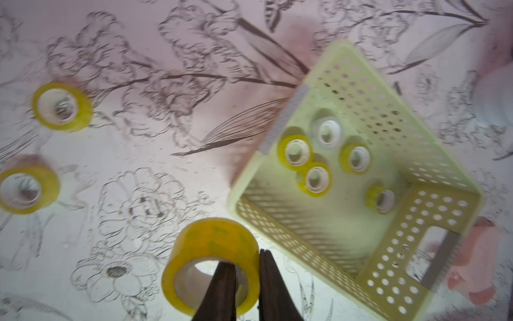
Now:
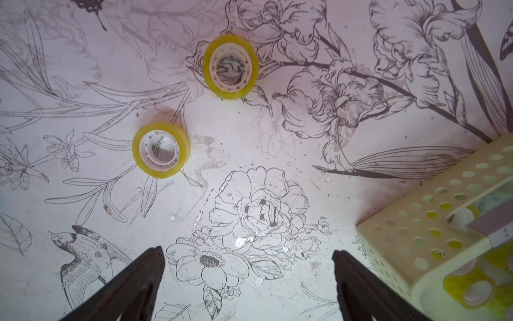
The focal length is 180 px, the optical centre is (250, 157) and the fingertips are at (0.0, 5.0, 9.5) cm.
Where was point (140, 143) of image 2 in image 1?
[2, 192]
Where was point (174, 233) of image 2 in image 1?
[72, 260]
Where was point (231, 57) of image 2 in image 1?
[65, 98]
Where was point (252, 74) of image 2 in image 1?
[79, 105]
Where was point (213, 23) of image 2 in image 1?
[40, 80]
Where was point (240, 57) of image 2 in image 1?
[68, 96]
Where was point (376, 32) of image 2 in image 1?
[173, 45]
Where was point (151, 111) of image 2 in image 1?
[10, 163]
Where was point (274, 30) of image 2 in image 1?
[92, 69]
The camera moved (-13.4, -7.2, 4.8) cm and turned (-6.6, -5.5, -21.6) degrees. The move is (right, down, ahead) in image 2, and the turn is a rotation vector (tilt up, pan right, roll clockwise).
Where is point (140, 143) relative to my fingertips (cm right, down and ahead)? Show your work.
In image 1: (2, 192)
Lens distortion: small
Without the rotation = (2, 192) rotated by (6.6, 5.5, 21.6) degrees = (51, 88)
Shift in x = 51 - 140 = -89 px
Pixels from centre = 51 - 250 = -199 px
Depth = (focal length * move right - pixels from centre * move ahead) / shift = (180 * (-13.4) - (-199) * 4.8) / (-89) = (-2412 - (-955.2)) / (-89) = -1456.8 / (-89) = 16.4 cm
Right of the camera = (x - centre x) * depth / focal length = (140 - 250) * 16.4 / 180 = -10.0 cm
Down from the camera = (y - centre y) * depth / focal length = (143 - 157) * 16.4 / 180 = -1.3 cm
Offset = (right, down, depth) - fingertips = (-10.0, -1.3, 16.4) - (0.0, 5.0, 9.5) = (-10.0, -6.3, 6.9) cm
Between the fingers? no
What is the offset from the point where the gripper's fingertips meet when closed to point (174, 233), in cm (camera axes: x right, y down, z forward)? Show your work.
In image 1: (72, 260)
Lens distortion: small
Without the rotation = (72, 260) rotated by (6.6, 5.5, 21.6) degrees = (90, 167)
Shift in x = 90 - 174 = -84 px
Pixels from centre = 90 - 250 = -160 px
Depth = (focal length * move right - pixels from centre * move ahead) / shift = (180 * (-13.4) - (-160) * 4.8) / (-84) = (-2412 - (-768)) / (-84) = -1644 / (-84) = 19.6 cm
Right of the camera: about -8.2 cm
Down from the camera: about 7.7 cm
Offset = (right, down, depth) - fingertips = (-8.2, 7.7, 19.6) - (0.0, 5.0, 9.5) = (-8.2, 2.7, 10.1) cm
Between the fingers? no
